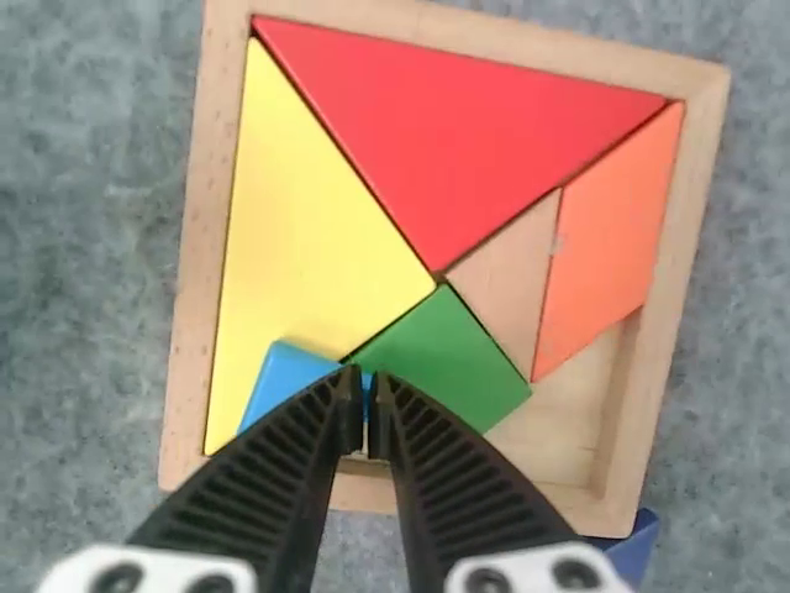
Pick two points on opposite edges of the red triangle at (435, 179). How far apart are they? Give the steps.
True span ≈ 4.8 cm
Opposite edges: (420, 256), (461, 56)
Span in the image = √((461 - 420)² + (256 - 56)²) = 204 px
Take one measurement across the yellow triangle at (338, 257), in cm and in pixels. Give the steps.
True span ≈ 4.7 cm
Opposite edges: (228, 245), (425, 267)
Span in the image = √((425 - 228)² + (267 - 245)²) = 198 px
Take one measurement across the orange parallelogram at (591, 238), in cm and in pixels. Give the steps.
True span ≈ 2.7 cm
Opposite edges: (556, 232), (657, 251)
Span in the image = √((657 - 556)² + (251 - 232)²) = 103 px
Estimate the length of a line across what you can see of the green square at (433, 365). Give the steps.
True span ≈ 3.6 cm
Opposite edges: (397, 320), (485, 430)
Span in the image = √((485 - 397)² + (430 - 320)²) = 141 px
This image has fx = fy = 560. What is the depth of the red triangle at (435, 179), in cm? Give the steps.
Depth = focal length × true span / span in the image = 560 × 4.8 / 204 = 13.2 cm
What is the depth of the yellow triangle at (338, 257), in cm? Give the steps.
Depth = focal length × true span / span in the image = 560 × 4.7 / 198 = 13.3 cm
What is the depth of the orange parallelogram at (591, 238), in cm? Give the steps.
Depth = focal length × true span / span in the image = 560 × 2.7 / 103 = 14.7 cm
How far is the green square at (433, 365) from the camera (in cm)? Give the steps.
Depth = focal length × true span / span in the image = 560 × 3.6 / 141 = 14.3 cm
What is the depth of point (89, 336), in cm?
13.9
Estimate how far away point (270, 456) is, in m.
0.096
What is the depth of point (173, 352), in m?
0.133
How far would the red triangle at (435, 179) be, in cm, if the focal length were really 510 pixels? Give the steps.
Depth = focal length × true span / span in the image = 510 × 4.8 / 204 = 12.0 cm
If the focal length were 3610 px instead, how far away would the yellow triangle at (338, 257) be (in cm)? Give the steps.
Depth = focal length × true span / span in the image = 3610 × 4.7 / 198 = 85.7 cm
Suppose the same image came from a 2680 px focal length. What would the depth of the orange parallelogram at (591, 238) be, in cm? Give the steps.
Depth = focal length × true span / span in the image = 2680 × 2.7 / 103 = 70.3 cm
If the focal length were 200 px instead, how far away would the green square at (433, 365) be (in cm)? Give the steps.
Depth = focal length × true span / span in the image = 200 × 3.6 / 141 = 5.1 cm
